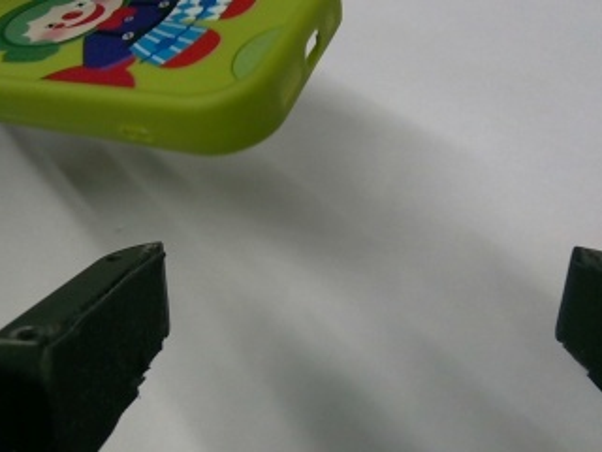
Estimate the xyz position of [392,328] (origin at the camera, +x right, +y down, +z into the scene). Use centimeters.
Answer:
(3.0, 3.4, 13.4)

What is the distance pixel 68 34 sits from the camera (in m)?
0.12

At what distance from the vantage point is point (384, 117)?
189 millimetres

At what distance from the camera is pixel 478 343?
127 millimetres

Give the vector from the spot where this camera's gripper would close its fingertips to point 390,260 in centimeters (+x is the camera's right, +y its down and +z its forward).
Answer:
(1.8, 0.6, 3.6)

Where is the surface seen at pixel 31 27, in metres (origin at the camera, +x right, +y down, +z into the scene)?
(-0.080, -0.059, 0.125)

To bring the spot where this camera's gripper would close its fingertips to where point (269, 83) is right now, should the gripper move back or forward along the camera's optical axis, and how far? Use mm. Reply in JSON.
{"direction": "back", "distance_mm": 20}

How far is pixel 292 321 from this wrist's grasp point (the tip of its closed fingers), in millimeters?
43

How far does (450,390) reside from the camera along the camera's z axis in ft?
0.40

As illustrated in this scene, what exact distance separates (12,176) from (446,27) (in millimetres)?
237

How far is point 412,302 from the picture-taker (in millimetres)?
138

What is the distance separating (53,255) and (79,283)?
0.12 metres

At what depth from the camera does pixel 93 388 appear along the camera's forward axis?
2.48 inches

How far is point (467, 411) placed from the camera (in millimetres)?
117

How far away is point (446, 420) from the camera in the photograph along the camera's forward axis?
0.12 m

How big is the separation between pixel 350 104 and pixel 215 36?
0.341ft

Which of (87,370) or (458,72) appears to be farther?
(458,72)

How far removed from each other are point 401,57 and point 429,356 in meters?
0.15

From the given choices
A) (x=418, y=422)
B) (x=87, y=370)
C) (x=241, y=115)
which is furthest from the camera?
(x=418, y=422)

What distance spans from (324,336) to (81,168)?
0.474 feet

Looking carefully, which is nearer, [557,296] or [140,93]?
[140,93]

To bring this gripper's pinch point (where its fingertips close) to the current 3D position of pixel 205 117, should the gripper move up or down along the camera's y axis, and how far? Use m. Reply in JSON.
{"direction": "up", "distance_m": 0.030}

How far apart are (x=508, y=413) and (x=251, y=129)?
107 mm

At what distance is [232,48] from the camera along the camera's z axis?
9.9cm

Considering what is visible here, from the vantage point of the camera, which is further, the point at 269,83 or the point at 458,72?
the point at 458,72

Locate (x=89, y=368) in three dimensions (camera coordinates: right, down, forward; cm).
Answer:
(-3.1, 2.1, 6.2)

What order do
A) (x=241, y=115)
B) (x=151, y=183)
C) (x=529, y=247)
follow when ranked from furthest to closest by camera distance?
(x=151, y=183)
(x=529, y=247)
(x=241, y=115)
